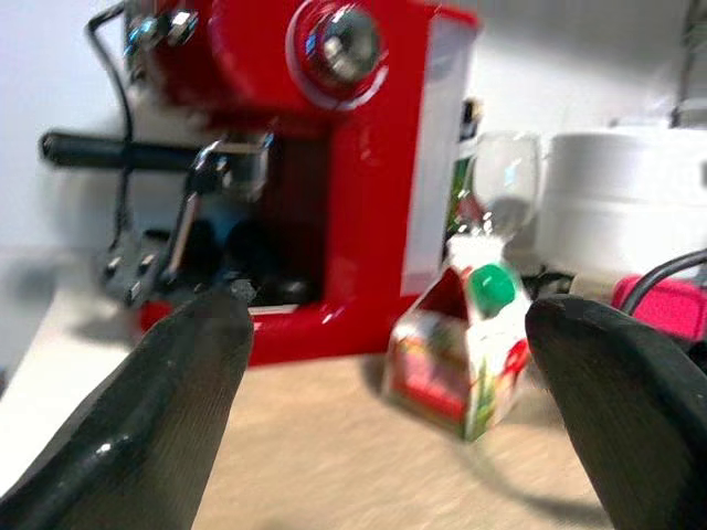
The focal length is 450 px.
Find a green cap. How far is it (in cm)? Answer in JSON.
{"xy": [492, 286], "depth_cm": 26.3}
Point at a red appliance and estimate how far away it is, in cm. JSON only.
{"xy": [361, 118], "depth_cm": 32.2}
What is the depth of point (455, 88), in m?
0.358
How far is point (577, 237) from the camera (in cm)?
52.6
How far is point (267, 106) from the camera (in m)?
0.294
